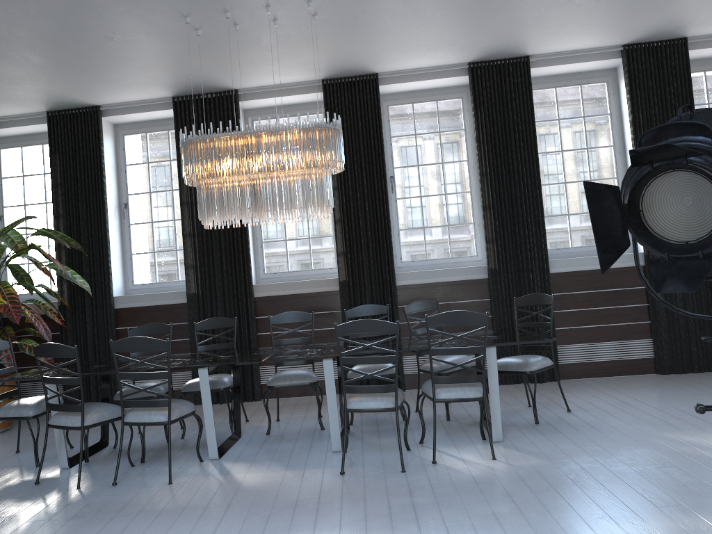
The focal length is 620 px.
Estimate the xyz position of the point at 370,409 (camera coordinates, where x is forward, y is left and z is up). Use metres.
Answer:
(3.88, -0.09, -1.05)

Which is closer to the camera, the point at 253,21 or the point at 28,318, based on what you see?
the point at 253,21

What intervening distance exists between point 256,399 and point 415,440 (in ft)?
8.08

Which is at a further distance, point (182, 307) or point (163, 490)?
point (182, 307)

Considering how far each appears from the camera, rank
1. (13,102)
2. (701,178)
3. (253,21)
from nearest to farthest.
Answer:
(701,178)
(253,21)
(13,102)

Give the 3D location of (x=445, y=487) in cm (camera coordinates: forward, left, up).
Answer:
(346, -50, -138)

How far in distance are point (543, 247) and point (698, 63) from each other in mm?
2633

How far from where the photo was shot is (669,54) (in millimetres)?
6153

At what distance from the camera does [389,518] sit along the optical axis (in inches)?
122

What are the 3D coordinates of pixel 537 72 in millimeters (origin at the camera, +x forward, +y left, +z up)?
(6531, -1927, 1798)

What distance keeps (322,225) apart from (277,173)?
232 centimetres

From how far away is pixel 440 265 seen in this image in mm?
6709

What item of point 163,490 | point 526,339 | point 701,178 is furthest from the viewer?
point 526,339

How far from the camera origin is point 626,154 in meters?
6.54

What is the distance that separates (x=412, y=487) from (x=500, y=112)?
4.09 metres

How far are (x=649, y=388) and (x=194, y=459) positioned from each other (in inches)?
155

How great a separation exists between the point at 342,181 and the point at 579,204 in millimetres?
2556

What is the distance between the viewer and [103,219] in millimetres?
6691

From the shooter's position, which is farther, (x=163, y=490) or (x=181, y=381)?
(x=181, y=381)

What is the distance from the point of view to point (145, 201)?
710 centimetres

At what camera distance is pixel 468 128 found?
6.73 metres

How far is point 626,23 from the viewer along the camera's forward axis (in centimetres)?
564

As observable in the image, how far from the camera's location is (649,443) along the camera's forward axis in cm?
394
